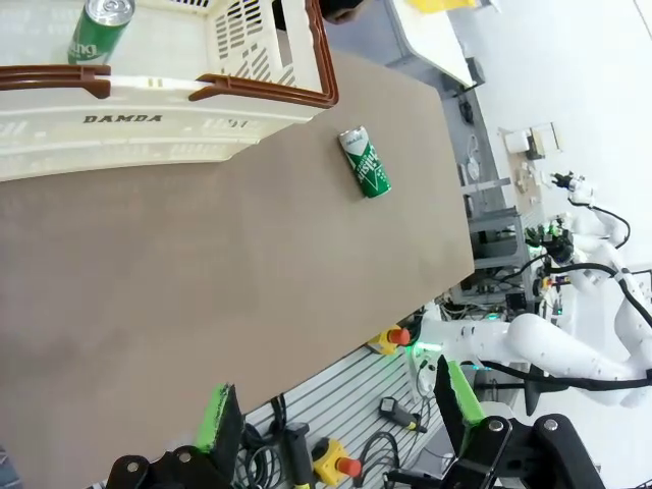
The direct distance between the green can at column 366, row 162 and the basket at column 154, row 122 works out to 49.5cm.
The real-world width of the green can at column 366, row 162 is close to 6.2cm.
Looking through the camera, the green can at column 366, row 162 is about 71.6cm away.
